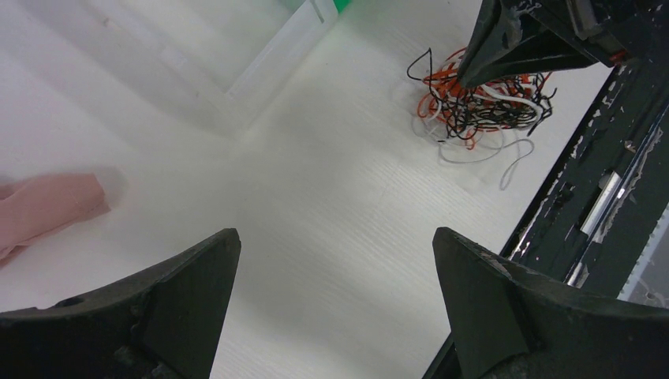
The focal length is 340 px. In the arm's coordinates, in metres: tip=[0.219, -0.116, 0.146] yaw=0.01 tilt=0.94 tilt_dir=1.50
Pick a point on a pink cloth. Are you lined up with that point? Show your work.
Pink cloth: at (47, 201)
Spot straight below the gripper: (319, 222)
Offset right in the picture ~ -0.177 m
Offset up in the picture ~ 0.018 m
Picture right, in the arm's axes = (cos(yaw), sin(yaw)) = (cos(0.01), sin(0.01)) = (1.000, 0.010)
Picture up, in the arm's axes = (-sin(yaw), cos(yaw)) = (-0.010, 1.000)
Move = offset right * picture right + offset up * picture up = -0.177 * (1.000, 0.010) + 0.018 * (-0.010, 1.000) = (-0.177, 0.016) m
Target = tip + move = (0.219, -0.116) + (-0.177, 0.016) = (0.042, -0.100) m
Distance to move = sqrt((-0.177)**2 + 0.016**2) = 0.178 m
Lined up (within 0.02 m)? 0.178 >= 0.02, so no
